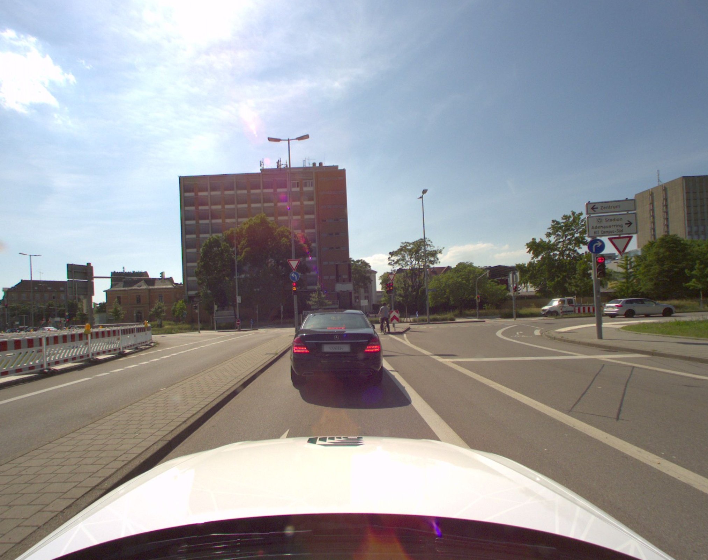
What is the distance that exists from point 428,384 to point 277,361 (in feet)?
15.9

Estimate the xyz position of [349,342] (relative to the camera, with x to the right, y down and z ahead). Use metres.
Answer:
(-0.10, 1.14, 6.14)

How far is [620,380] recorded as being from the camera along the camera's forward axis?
695cm

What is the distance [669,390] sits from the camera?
6.13m

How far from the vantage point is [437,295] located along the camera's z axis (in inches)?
2091

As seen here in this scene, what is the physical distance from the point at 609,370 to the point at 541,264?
52.4 m

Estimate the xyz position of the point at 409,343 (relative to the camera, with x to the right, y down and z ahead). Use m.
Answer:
(2.33, 2.72, 14.66)

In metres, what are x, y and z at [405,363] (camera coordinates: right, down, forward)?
(1.38, 2.28, 9.23)

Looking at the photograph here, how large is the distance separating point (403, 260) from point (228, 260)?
39.0 m

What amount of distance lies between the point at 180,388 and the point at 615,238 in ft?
50.8

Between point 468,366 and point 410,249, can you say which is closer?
point 468,366

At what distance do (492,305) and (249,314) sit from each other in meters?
48.1

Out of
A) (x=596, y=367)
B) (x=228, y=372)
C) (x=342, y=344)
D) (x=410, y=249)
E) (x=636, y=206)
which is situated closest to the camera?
(x=342, y=344)

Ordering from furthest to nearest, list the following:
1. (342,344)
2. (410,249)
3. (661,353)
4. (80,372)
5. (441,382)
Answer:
(410,249), (661,353), (80,372), (441,382), (342,344)

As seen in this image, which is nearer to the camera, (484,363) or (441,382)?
(441,382)

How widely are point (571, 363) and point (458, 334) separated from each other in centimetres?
929

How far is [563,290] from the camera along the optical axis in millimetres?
51319

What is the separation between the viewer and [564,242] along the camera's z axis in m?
57.5

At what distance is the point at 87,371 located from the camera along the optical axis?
9465 mm

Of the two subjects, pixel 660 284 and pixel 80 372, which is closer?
pixel 80 372

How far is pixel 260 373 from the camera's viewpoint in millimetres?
7763

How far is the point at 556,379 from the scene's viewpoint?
7.08 metres

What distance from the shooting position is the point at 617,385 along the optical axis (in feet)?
21.4
